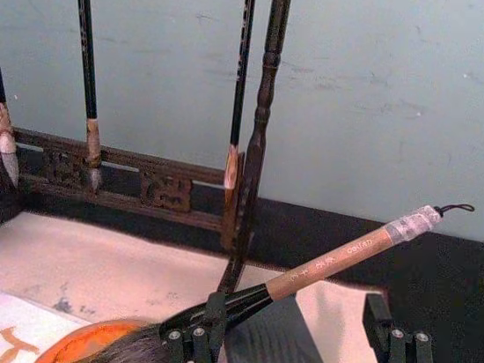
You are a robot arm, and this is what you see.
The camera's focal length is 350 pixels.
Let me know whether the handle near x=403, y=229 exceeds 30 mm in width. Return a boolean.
false

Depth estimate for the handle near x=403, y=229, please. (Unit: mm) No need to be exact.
207 mm

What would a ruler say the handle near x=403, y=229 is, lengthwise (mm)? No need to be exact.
114 mm

